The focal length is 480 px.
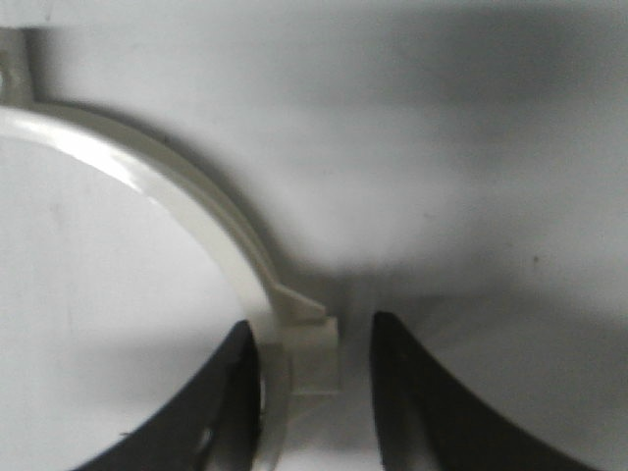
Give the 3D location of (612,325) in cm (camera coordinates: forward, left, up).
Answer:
(13.0, -8.1, -2.7)

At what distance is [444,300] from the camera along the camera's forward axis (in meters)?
0.13

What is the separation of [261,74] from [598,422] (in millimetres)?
132

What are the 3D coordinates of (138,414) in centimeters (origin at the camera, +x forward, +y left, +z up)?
(13.4, 4.8, -5.3)

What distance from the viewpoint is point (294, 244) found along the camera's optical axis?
0.405 ft

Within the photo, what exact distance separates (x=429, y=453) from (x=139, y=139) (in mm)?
85

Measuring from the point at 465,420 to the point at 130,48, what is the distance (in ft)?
0.33

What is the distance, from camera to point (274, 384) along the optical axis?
0.11m

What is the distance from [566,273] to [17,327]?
0.14m

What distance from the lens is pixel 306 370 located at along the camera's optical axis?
11.5 centimetres

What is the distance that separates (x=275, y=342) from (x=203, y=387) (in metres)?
0.03

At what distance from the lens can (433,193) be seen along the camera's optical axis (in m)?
0.12

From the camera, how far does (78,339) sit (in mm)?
129

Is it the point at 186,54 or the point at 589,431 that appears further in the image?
the point at 589,431

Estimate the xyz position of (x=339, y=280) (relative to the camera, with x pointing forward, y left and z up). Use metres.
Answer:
(0.126, -0.007, -0.015)

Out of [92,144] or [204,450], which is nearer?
[204,450]

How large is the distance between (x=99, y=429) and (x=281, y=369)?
2.41 inches

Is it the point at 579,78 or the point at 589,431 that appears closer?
the point at 579,78

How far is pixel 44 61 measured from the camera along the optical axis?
4.36 inches

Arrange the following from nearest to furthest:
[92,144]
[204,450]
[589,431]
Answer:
[204,450]
[92,144]
[589,431]

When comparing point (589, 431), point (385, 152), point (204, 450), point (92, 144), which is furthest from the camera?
point (589, 431)

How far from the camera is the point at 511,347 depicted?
0.13 m

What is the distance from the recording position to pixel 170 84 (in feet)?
0.37
